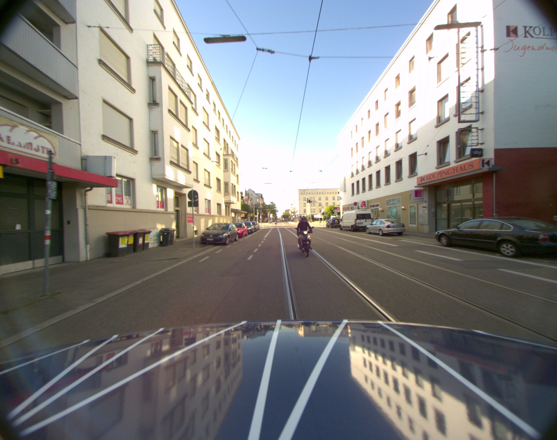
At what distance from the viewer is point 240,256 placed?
915cm

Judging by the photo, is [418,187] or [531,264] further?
[418,187]

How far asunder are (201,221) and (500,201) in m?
21.6

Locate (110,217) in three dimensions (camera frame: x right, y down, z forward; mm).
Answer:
(-7560, -198, 8775)

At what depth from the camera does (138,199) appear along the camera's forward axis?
10.6 metres

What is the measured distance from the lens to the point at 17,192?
19.9 feet

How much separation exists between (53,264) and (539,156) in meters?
23.9

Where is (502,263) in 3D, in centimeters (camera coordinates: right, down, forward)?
(801, 147, 703)

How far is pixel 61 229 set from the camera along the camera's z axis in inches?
283

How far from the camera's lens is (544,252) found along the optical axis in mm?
6365

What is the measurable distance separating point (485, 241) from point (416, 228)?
415 inches

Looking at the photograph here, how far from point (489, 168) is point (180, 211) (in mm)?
20690

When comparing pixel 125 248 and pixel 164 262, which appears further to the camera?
pixel 125 248

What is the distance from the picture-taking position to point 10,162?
468 centimetres

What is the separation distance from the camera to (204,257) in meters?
9.51

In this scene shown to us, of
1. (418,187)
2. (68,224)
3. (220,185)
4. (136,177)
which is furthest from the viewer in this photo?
(220,185)

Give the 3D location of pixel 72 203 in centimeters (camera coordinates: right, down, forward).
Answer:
(-765, -67, 723)

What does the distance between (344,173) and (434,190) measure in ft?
69.2

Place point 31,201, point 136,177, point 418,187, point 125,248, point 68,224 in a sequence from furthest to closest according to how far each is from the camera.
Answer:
point 418,187 > point 136,177 > point 125,248 > point 68,224 > point 31,201

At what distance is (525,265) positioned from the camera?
6.61 m

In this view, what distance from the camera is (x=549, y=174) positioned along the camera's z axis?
442 inches

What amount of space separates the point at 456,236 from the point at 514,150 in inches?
281

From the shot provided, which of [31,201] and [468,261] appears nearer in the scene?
[31,201]
